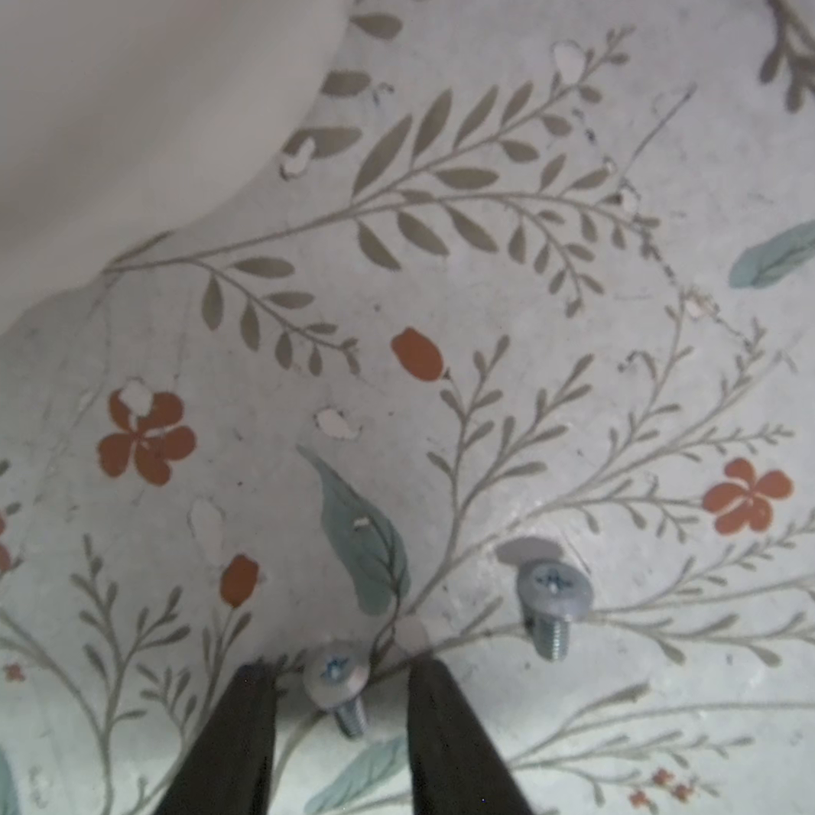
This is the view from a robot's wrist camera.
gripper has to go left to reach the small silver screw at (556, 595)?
no

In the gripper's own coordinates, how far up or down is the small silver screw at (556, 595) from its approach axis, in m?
up: 0.018 metres

